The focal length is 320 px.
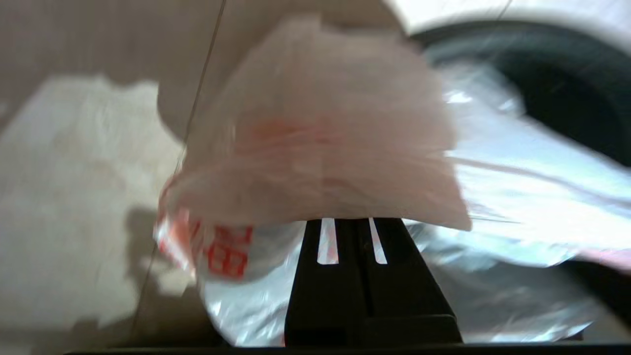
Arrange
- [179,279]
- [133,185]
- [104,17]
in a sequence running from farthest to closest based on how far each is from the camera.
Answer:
[179,279], [133,185], [104,17]

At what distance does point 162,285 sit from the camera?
19.92 inches

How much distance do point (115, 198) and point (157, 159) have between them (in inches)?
3.18

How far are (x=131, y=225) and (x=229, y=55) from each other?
0.871 feet

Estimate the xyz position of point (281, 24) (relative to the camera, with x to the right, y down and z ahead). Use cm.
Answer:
(-3.2, -16.9, 35.8)

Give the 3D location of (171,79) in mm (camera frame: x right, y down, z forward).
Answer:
(-155, -111, 365)

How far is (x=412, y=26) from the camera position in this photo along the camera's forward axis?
15.25 inches

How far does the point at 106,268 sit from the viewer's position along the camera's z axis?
47.0 centimetres

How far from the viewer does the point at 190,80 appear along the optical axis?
369 mm

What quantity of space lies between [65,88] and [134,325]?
0.38 m

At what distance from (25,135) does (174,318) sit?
0.34 meters

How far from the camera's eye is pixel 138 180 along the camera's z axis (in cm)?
41.6

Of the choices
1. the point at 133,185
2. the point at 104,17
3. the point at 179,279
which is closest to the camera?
the point at 104,17

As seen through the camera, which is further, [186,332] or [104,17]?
[186,332]

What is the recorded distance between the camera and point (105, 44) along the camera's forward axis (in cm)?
33.7

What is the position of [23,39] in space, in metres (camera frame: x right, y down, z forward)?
(-0.280, -0.136, 0.323)

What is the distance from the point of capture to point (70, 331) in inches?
20.17

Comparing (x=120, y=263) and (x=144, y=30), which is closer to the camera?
(x=144, y=30)

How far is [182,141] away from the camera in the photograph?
402 mm

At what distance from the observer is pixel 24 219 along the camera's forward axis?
41.1 cm

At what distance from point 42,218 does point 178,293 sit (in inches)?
8.39

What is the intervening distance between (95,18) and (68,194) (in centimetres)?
21.6

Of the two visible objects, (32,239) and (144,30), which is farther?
(32,239)
